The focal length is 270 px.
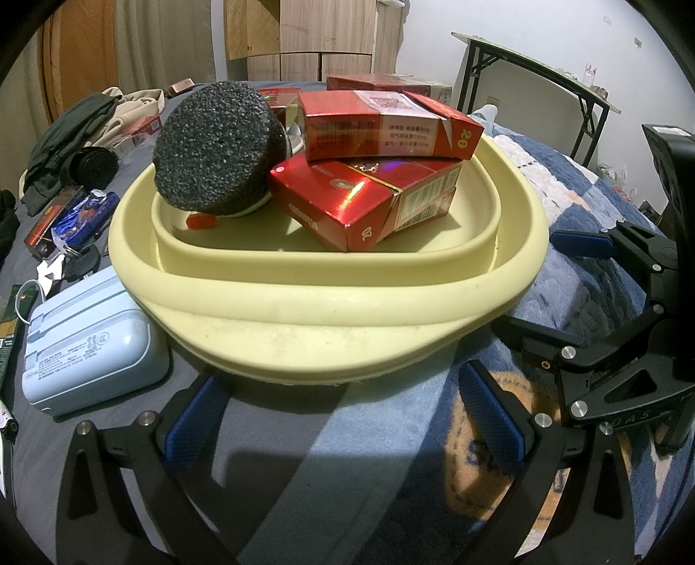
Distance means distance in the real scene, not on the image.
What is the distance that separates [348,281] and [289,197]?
1.71 inches

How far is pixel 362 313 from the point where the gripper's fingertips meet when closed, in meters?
0.068

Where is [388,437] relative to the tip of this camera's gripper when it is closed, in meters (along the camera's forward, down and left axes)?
(-0.047, 0.018, -0.017)

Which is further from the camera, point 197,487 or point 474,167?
point 474,167

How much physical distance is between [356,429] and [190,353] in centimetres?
8.0

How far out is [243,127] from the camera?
0.298 feet

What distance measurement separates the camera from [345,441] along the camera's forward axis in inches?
3.30

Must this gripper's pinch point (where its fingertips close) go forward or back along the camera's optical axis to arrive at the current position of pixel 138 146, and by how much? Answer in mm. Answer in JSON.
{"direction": "forward", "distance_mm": 103}

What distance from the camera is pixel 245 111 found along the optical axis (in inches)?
3.48

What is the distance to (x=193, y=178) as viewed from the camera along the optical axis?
0.095 metres

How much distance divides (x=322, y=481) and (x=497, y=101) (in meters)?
2.281

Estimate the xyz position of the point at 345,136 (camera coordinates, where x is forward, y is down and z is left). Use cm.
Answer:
(9.8, -6.4, -0.2)

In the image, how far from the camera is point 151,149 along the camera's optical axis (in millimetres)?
227

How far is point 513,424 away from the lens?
6.2cm

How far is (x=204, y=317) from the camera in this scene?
0.070 metres

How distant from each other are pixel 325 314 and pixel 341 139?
0.247ft

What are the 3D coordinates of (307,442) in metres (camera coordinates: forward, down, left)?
(0.083, 0.055, 0.012)

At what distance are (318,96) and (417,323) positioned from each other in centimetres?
11.6

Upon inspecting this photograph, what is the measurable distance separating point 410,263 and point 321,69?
1957 millimetres

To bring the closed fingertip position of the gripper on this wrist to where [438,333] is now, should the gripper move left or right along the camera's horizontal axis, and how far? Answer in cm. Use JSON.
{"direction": "right", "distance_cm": 2.7}

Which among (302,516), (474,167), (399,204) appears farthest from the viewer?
(474,167)

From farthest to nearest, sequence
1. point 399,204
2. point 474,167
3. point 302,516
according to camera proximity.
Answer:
point 474,167
point 399,204
point 302,516

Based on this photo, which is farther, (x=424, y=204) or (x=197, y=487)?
(x=424, y=204)

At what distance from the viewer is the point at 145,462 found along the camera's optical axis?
45 millimetres

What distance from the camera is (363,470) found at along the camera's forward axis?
0.077 meters

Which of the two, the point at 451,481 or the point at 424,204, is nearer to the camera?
the point at 451,481

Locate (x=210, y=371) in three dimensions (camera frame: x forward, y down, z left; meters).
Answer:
(0.091, 0.031, 0.051)
